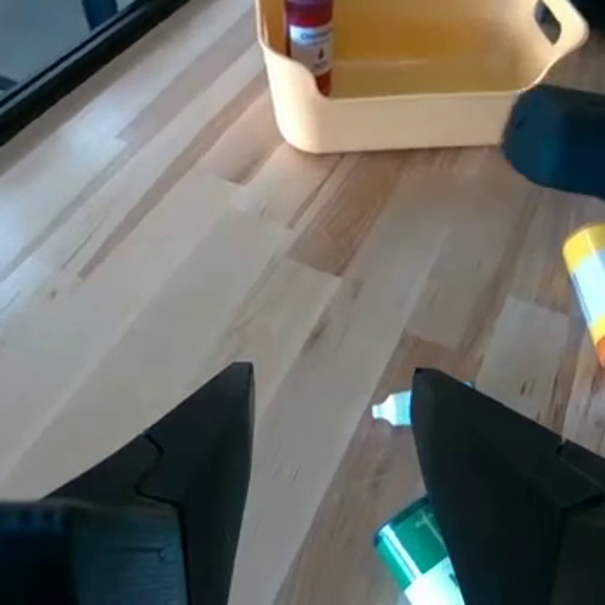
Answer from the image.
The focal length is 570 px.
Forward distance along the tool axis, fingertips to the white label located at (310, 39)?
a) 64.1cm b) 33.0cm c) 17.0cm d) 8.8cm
b
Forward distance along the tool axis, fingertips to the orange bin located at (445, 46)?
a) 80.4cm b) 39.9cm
b
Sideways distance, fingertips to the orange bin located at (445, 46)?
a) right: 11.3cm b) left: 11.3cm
a
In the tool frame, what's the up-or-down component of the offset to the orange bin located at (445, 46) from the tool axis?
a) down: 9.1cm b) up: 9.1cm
b
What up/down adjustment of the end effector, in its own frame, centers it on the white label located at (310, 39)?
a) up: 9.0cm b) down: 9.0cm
a
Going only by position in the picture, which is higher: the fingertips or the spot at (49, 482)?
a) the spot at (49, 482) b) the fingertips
b
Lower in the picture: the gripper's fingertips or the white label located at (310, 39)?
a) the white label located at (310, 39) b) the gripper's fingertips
b
